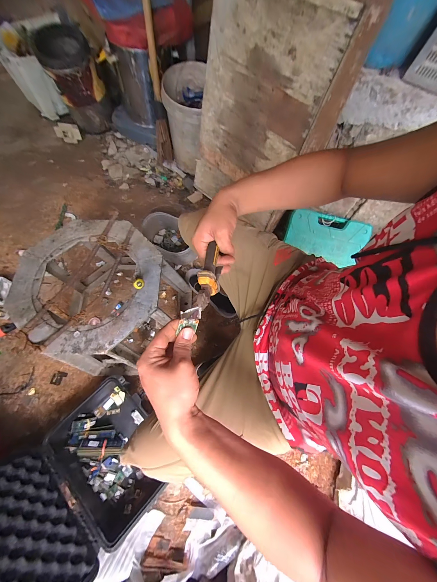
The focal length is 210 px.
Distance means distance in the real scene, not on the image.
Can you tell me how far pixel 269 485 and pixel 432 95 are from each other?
3.253 feet

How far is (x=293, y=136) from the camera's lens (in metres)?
0.68

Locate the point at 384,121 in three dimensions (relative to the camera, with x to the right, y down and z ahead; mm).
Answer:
(506, -519, 652)

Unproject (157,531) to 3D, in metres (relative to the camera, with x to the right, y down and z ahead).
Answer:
(-0.193, 0.760, 0.674)

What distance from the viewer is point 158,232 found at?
1.03 metres

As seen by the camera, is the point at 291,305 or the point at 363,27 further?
the point at 363,27

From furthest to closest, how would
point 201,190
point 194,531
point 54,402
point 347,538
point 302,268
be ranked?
point 201,190
point 54,402
point 194,531
point 302,268
point 347,538

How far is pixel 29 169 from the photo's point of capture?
1.19 metres

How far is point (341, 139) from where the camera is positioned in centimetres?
74.5

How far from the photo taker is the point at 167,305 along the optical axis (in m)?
0.94

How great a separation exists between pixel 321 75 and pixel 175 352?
778 millimetres

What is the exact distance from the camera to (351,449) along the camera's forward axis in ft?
0.64

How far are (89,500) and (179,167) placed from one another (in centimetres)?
153.7

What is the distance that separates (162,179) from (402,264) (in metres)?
1.31

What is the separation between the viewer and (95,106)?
3.920ft

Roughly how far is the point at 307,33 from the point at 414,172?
60.5 cm

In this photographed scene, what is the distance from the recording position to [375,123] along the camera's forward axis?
667 mm

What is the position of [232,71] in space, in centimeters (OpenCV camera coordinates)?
(4.6, -74.4, 72.3)

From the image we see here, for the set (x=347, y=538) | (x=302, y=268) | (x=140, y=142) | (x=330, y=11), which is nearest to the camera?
(x=347, y=538)

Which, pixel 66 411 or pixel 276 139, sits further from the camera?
pixel 66 411

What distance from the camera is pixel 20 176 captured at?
3.847ft

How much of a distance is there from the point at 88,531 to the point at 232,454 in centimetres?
66.7

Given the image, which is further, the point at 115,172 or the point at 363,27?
the point at 115,172
